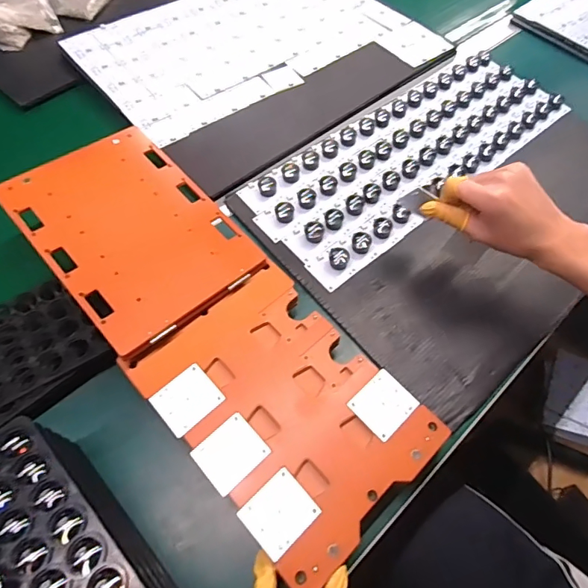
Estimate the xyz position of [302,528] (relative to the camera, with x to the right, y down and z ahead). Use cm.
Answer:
(0.8, 17.7, 36.1)

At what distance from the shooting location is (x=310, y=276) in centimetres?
49.9

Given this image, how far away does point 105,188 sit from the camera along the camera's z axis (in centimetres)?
48.7

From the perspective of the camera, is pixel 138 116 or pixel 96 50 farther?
pixel 96 50

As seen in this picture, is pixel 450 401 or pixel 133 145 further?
pixel 133 145

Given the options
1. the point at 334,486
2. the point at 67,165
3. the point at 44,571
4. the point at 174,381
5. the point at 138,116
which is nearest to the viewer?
the point at 44,571

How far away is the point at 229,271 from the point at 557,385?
79.9 cm

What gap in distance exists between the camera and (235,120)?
2.004 feet

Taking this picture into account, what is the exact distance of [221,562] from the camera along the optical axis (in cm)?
38.4

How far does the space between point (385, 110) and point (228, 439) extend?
0.464 m

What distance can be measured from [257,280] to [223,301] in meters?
0.038

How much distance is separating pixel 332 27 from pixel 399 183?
334 mm

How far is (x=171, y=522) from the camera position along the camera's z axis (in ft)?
1.302

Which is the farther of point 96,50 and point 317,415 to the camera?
point 96,50

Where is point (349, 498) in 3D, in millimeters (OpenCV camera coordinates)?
(45, 160, 369)

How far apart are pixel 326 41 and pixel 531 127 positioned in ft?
1.099

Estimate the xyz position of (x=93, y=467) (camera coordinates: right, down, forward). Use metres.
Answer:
(-0.168, 0.146, 0.416)

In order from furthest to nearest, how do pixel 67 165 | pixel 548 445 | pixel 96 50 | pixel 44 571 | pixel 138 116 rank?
pixel 548 445
pixel 96 50
pixel 138 116
pixel 67 165
pixel 44 571

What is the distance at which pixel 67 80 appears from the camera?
0.649 m

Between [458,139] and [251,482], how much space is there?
48.7cm

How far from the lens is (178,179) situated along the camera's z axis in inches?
19.78

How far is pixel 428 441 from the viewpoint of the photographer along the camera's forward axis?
38.5 cm

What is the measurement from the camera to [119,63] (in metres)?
0.655
